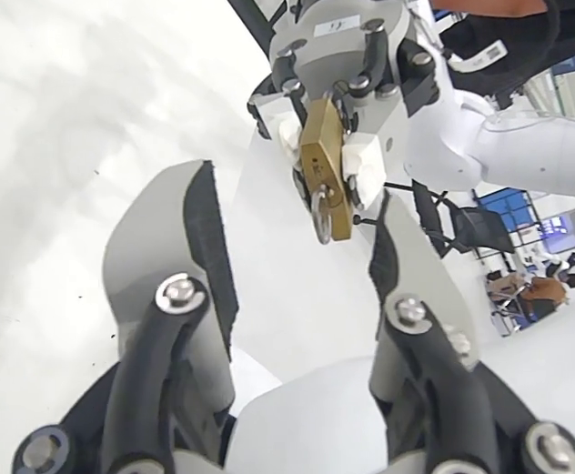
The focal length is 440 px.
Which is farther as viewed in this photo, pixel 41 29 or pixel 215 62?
pixel 215 62

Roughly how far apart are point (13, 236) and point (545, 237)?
5.484 m

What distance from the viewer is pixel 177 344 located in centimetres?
8.4

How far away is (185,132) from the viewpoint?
45.4 centimetres

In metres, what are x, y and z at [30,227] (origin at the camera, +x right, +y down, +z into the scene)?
(-0.164, -0.006, 0.284)

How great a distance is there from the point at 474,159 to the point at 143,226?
1.550 feet

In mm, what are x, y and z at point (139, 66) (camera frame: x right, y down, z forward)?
(-146, -168, 426)

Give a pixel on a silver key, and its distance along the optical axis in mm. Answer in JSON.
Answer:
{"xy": [323, 220], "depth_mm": 149}

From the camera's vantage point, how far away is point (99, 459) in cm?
7.6

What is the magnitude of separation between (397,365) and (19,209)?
277 millimetres

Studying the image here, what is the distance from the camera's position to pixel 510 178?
1.612 ft

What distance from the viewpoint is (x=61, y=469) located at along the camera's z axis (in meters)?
0.071

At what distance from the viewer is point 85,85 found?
360 mm

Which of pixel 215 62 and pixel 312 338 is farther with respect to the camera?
pixel 312 338

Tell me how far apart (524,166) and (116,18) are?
460 mm

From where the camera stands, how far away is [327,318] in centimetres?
202.2

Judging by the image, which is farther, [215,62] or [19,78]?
[215,62]

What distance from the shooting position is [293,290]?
183.5 centimetres
